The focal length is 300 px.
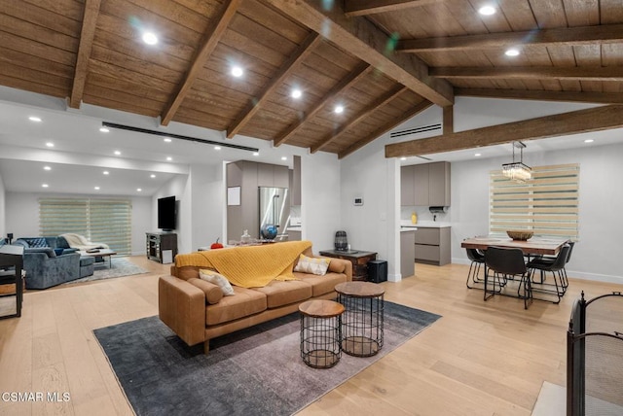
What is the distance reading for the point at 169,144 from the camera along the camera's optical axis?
190 inches

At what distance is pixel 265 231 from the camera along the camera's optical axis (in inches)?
183

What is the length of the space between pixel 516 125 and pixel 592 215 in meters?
3.04

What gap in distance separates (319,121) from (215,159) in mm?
3074

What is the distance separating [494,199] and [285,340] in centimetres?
595

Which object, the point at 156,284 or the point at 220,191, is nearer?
the point at 156,284

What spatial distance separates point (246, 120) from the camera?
13.7 ft

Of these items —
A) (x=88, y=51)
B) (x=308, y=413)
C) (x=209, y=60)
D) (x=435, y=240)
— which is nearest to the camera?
(x=308, y=413)

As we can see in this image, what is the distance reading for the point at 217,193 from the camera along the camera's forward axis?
798 centimetres

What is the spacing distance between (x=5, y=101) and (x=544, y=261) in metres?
7.15

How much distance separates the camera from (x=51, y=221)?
811 cm

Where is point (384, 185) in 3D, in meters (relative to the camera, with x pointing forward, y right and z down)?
(5.67, 1.38, -0.43)

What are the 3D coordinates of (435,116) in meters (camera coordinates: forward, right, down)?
(4.96, 2.06, -1.53)

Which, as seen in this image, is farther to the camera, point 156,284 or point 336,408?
point 156,284

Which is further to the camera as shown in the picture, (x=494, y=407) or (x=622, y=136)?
(x=622, y=136)

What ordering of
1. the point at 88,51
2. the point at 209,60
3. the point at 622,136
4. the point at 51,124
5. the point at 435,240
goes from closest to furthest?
the point at 88,51, the point at 209,60, the point at 51,124, the point at 622,136, the point at 435,240

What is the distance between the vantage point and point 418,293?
4766mm

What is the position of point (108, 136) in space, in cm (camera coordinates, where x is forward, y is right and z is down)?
(432, -294, -103)

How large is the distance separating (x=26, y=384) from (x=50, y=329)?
130 centimetres

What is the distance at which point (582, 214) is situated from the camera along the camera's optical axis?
564cm

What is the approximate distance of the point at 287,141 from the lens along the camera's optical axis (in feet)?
17.9

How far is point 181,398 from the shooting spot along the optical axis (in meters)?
2.14

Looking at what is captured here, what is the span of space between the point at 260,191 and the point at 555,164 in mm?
6173
